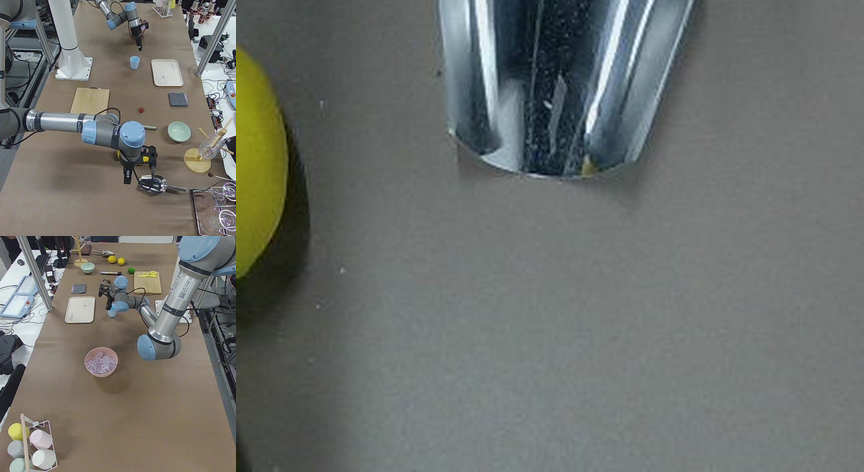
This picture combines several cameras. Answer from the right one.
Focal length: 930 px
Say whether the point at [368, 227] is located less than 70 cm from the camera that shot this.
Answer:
yes
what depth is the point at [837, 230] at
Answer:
Around 36.7 cm.
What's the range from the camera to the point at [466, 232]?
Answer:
It's 36.2 cm away.
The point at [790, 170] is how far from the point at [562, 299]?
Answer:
That's roughly 10.2 cm.
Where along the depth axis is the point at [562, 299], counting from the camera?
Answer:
Somewhere near 36.7 cm.
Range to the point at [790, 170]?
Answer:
36.4 cm, roughly.
